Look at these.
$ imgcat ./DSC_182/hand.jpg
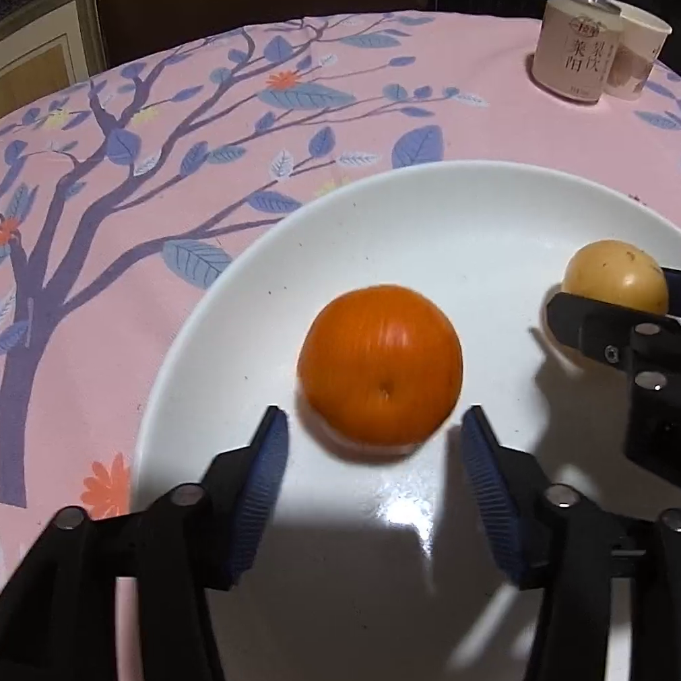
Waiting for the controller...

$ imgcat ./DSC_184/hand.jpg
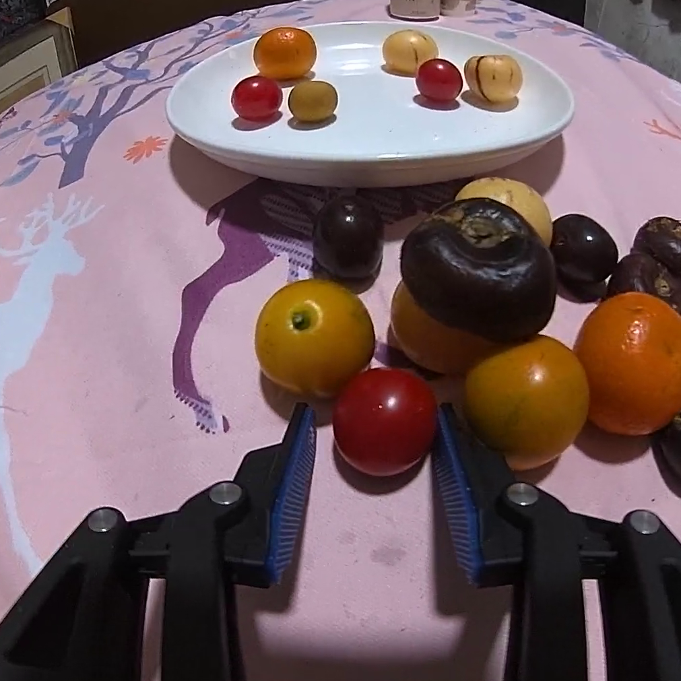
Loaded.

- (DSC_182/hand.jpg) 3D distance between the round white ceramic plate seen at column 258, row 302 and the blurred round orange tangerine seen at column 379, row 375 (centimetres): 5.8
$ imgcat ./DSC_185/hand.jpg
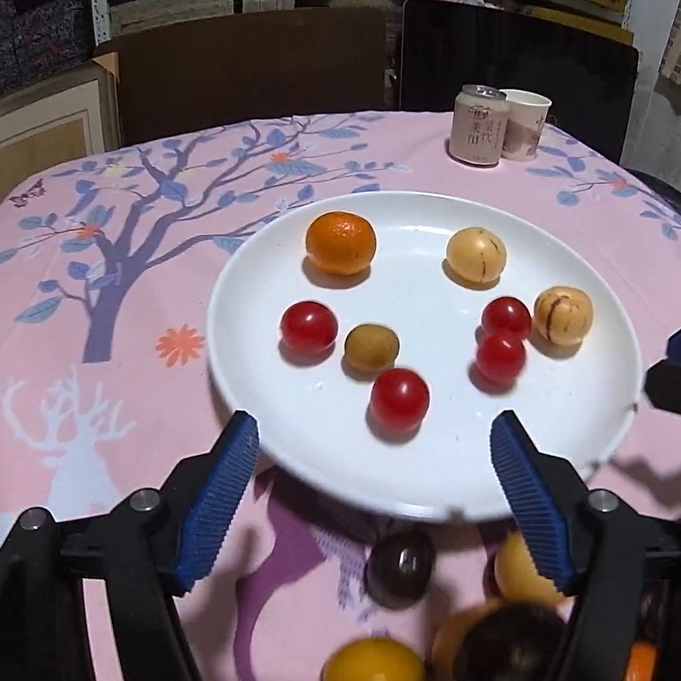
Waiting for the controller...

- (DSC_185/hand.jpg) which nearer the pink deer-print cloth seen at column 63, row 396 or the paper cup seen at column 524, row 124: pink deer-print cloth
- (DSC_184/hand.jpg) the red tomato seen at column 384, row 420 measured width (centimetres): 2.9
